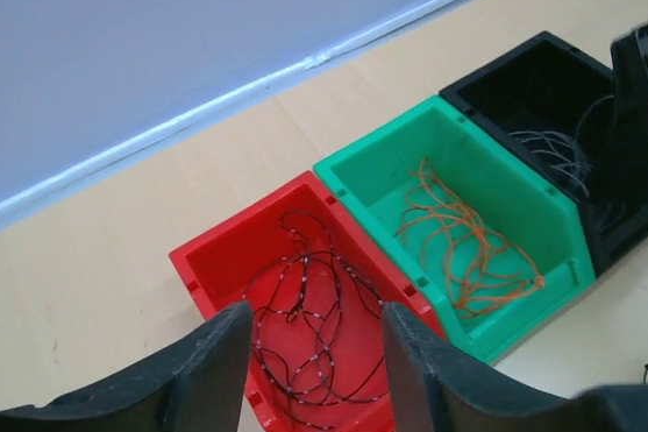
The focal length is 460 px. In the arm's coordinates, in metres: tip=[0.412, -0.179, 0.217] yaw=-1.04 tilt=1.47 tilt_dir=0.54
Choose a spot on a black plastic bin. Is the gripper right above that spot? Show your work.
Black plastic bin: pixel (543, 87)
Going straight down, the gripper lands at: (357, 422)
Gap right in the picture: about 0.178 m
Gap up in the picture: about 0.280 m
Picture right, in the arm's axes = (cos(yaw), sin(yaw)) = (cos(-1.04), sin(-1.04)) = (0.506, -0.862)
Picture up, in the arm's axes = (-sin(yaw), cos(yaw)) = (0.862, 0.506)
Move = gap right * picture right + gap up * picture up = 0.178 * (0.506, -0.862) + 0.280 * (0.862, 0.506) = (0.331, -0.012) m
New position = tip + move = (0.412, -0.179) + (0.331, -0.012) = (0.743, -0.191) m
Distance to move = sqrt(0.331^2 + (-0.012)^2) = 0.331 m
Lined up (within 0.02 m)? 0.331 >= 0.02, so no
